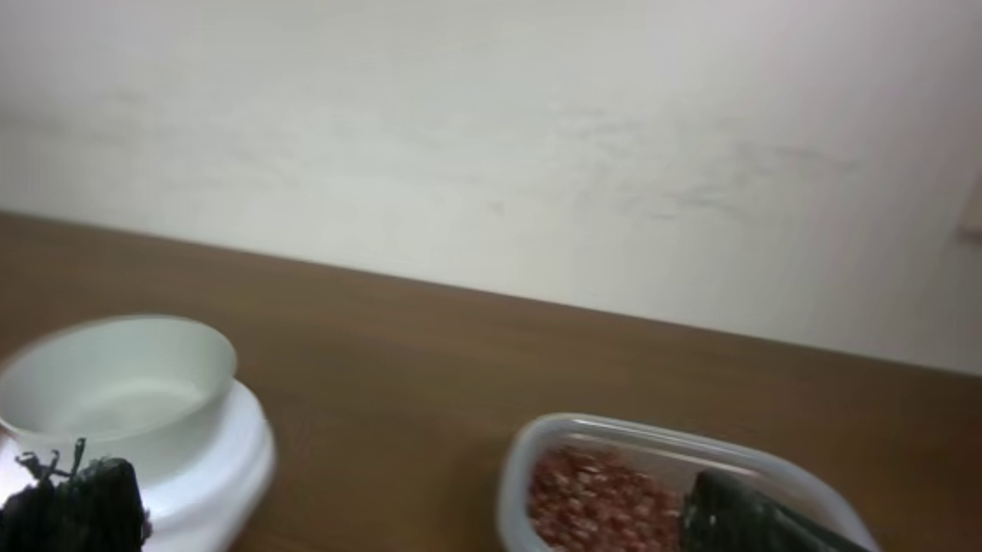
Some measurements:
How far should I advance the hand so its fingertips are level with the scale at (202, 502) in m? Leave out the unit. 0.149
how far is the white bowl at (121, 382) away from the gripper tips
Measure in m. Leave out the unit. 0.327
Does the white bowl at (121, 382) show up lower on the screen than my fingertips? no
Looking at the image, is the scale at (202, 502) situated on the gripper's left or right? left
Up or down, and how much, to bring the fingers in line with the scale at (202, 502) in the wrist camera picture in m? down by 0.155
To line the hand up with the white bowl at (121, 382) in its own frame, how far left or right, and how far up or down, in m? left by 0.192; down by 0.134
